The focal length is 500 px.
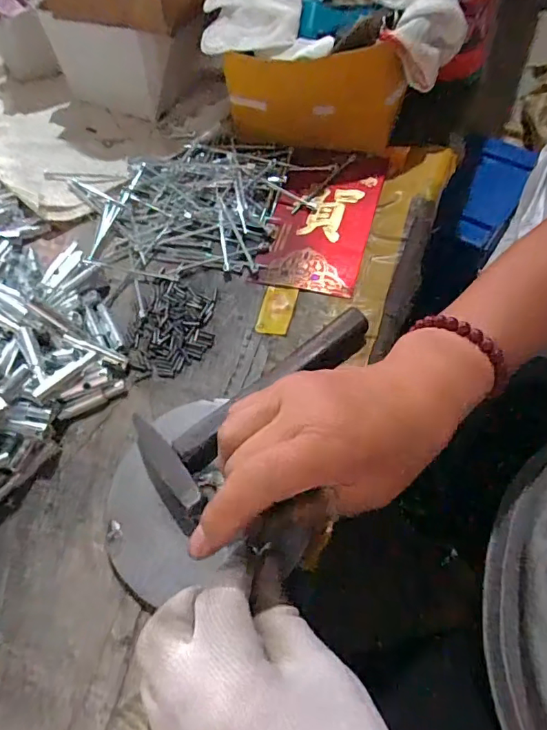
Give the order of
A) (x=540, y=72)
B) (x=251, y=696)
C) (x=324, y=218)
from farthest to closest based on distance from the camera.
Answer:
(x=540, y=72)
(x=324, y=218)
(x=251, y=696)

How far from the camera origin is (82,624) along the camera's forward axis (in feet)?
0.957

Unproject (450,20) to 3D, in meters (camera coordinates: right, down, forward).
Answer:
(0.146, -0.284, 0.390)

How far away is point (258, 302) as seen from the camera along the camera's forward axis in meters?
0.391

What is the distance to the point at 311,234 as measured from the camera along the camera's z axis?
417 millimetres

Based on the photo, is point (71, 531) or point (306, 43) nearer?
point (71, 531)

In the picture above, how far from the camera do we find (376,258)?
0.399 meters

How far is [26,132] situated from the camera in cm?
52.6

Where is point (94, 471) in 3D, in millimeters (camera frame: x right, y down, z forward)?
(-119, 69, 336)

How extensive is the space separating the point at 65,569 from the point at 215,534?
137 millimetres

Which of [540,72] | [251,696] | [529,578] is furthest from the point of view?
[540,72]

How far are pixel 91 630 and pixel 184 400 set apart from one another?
145 mm

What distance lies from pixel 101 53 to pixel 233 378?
1.244 feet

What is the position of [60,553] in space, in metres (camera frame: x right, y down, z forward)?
(-0.129, 0.113, 0.310)

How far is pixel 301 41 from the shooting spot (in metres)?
0.394

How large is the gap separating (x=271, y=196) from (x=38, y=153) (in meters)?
0.259

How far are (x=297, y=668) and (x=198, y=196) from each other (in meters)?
0.372

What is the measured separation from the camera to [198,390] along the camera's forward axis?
35.7 centimetres

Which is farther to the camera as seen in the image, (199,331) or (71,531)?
(199,331)

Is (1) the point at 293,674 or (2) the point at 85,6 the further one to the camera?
(2) the point at 85,6

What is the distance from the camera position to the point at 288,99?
1.423ft

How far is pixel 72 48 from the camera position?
490 millimetres

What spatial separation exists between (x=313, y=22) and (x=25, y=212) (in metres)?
0.311
